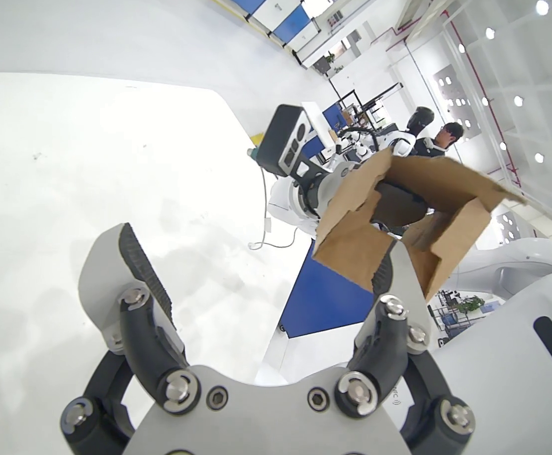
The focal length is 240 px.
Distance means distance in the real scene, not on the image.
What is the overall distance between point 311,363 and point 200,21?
3.875 metres

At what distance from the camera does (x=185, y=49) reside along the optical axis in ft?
7.281

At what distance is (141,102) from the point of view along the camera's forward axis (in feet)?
1.539

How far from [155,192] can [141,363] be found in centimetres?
39.7

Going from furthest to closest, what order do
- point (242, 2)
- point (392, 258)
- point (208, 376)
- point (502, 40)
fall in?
point (502, 40), point (242, 2), point (392, 258), point (208, 376)

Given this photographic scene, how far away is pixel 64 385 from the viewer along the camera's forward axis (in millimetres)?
211

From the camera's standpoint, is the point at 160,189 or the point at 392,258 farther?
the point at 160,189

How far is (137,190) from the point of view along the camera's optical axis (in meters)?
0.379

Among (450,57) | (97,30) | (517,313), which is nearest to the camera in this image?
(517,313)

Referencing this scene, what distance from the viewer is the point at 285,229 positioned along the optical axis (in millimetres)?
731

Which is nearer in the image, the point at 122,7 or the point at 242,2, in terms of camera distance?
the point at 122,7

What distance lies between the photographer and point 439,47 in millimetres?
6164

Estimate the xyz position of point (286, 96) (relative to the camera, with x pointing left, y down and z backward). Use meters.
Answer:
(-0.188, -2.402, -4.374)

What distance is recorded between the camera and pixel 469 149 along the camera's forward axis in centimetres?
652.9

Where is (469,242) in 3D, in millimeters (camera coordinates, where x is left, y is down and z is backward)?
(-110, 8, -134)

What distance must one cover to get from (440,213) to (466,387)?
0.960ft

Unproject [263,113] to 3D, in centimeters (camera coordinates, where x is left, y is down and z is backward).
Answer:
(16.7, -149.8, -314.3)

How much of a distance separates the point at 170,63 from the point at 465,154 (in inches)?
304.94

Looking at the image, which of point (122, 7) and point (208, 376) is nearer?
point (208, 376)

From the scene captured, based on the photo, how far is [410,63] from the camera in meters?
6.365

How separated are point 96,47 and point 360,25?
7226 millimetres

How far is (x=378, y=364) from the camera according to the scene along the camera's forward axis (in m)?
0.068

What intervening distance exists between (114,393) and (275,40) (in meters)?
7.229
